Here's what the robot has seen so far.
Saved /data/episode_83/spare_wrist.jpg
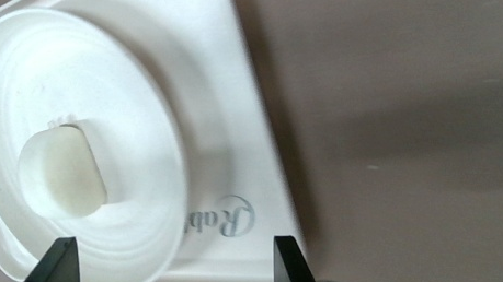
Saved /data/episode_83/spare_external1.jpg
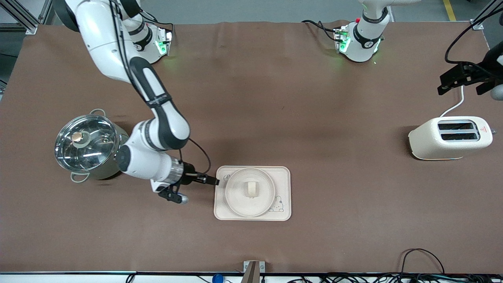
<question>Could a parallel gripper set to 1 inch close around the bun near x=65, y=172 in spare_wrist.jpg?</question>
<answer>No.</answer>
